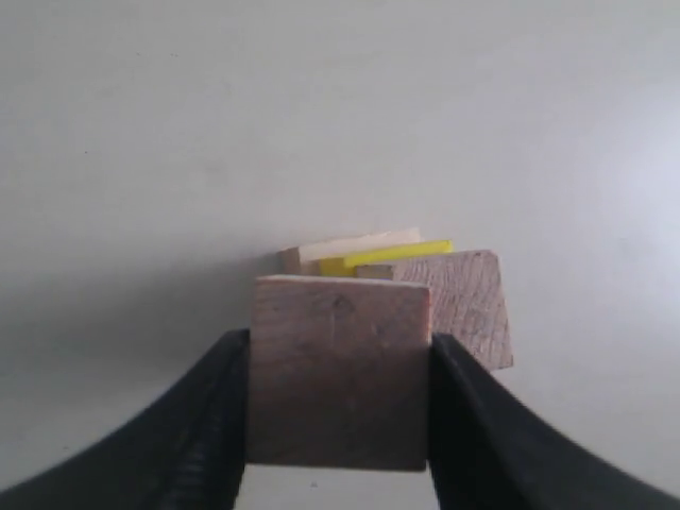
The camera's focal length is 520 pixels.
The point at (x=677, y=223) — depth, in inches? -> It's roughly 18.3 in from the lens.
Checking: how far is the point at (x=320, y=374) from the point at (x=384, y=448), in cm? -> The distance is about 2.4 cm.
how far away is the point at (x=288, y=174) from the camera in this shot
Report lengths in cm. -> Roughly 38.8 cm.
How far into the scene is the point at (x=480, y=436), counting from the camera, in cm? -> 7.9 cm, roughly.
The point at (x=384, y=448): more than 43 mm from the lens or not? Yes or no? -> yes
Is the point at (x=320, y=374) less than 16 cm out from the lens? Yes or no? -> yes
